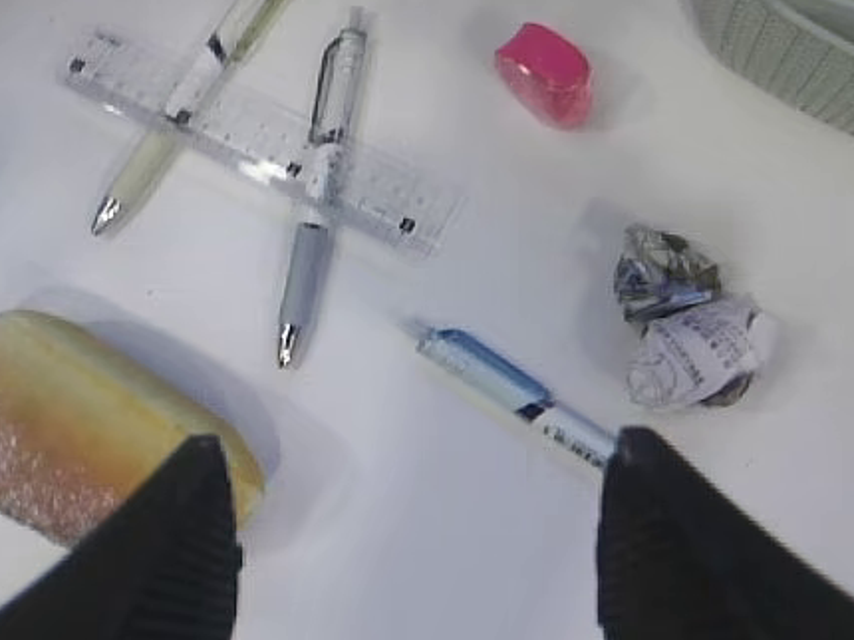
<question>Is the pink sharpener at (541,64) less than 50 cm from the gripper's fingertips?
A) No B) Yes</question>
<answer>B)</answer>
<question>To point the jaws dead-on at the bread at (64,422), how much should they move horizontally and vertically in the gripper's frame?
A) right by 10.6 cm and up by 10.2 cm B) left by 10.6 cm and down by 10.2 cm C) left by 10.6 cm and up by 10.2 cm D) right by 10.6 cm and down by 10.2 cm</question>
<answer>B)</answer>
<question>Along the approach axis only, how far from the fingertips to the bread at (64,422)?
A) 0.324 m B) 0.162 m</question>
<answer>B)</answer>
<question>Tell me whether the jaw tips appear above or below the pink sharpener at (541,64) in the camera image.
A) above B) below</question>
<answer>B)</answer>
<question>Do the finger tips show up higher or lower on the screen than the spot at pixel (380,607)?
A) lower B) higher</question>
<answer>B)</answer>
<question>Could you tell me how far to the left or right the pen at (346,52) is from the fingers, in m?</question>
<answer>left by 0.020 m</answer>
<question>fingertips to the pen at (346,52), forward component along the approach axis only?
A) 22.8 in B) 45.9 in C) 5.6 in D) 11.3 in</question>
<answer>D)</answer>
